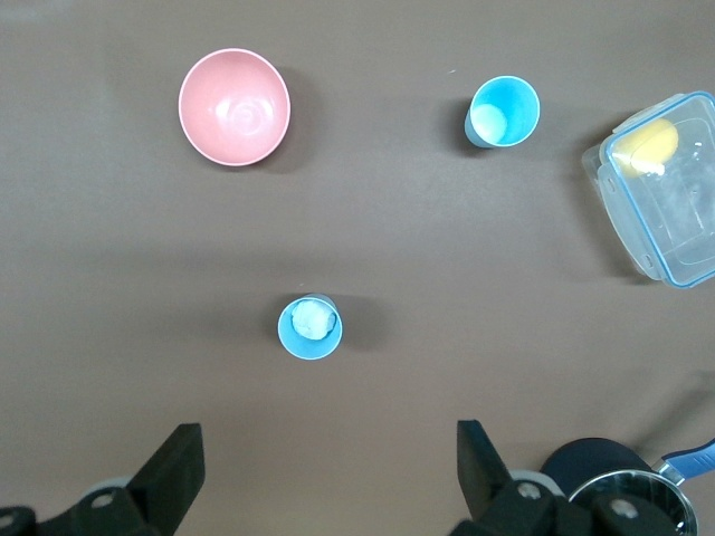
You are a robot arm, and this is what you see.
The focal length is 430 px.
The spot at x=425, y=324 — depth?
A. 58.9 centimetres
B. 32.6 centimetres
A. 58.9 centimetres
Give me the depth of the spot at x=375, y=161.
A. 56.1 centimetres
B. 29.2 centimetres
A. 56.1 centimetres
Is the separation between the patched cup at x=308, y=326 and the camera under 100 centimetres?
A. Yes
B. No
A. Yes
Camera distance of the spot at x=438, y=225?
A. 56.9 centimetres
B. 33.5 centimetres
A. 56.9 centimetres
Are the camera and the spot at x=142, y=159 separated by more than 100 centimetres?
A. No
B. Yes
A. No
